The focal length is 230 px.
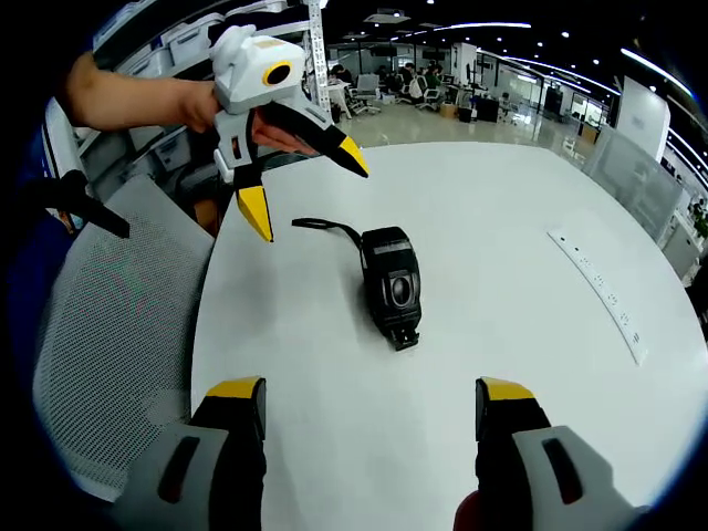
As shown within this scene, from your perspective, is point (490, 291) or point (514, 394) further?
point (490, 291)

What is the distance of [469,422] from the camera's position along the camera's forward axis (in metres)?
0.163

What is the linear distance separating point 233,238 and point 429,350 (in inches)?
13.78

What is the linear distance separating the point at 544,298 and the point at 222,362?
39.8 centimetres

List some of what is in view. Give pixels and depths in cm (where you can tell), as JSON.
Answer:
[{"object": "chair", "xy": [112, 344]}, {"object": "hook", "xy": [404, 337], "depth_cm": 21.4}]

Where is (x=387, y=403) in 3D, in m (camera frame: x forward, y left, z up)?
(0.185, -0.022, -0.118)

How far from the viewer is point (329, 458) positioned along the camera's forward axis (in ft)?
0.501

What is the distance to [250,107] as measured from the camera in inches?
6.14

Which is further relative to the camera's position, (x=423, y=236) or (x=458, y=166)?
(x=458, y=166)

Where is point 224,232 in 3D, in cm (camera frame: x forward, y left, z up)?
(37.7, 25.7, 7.0)

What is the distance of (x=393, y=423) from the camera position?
0.566 feet

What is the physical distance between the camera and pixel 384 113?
4.061 meters

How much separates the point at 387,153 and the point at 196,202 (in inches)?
37.71

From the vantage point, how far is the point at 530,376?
0.179 meters

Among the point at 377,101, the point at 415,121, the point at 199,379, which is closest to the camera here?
the point at 199,379

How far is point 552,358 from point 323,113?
0.354 meters

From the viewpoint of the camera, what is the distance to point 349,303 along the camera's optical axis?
259mm

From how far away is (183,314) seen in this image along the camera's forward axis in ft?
0.870
